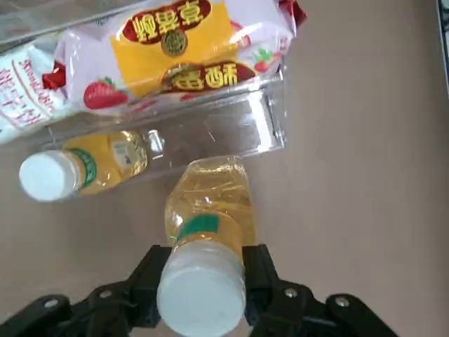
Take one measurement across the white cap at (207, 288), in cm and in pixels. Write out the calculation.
Actual size: about 3.3 cm
Opposite edges: (158, 288), (244, 288)
Apparent size = 244 - 158 = 86 px
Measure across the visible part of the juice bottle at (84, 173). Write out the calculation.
Actual size: about 5.5 cm
Opposite edges: (77, 138), (88, 193)
Apparent size = sqrt((88 - 77)^2 + (193 - 138)^2) = 56 px
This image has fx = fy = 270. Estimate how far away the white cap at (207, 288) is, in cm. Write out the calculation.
Depth = focal length * actual size / apparent size = 270 * 3.3 / 86 = 10.4 cm
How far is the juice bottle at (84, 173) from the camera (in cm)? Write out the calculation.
Depth = focal length * actual size / apparent size = 270 * 5.5 / 56 = 26.5 cm
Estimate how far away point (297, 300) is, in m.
0.095
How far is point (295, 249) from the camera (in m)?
0.390
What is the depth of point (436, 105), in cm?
34.9
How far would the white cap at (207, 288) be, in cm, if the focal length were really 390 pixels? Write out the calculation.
Depth = focal length * actual size / apparent size = 390 * 3.3 / 86 = 15.0 cm
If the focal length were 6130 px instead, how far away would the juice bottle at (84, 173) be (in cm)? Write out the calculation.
Depth = focal length * actual size / apparent size = 6130 * 5.5 / 56 = 602.1 cm
